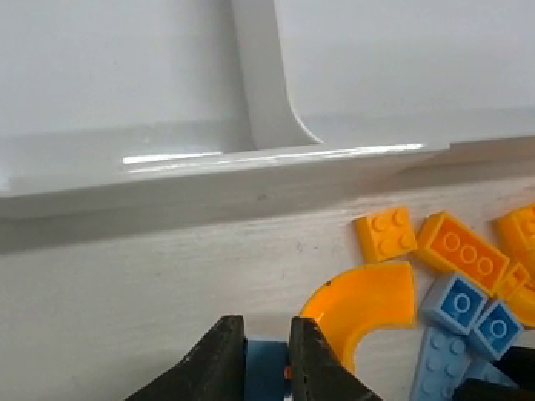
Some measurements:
To group a napkin with the white tray at (159,172), which side of the photo, right or left, should it be placed on? -> left
If a crop mistakenly cut the part of the white tray at (159,172) out of the photo, which half was removed, right or left? -> left
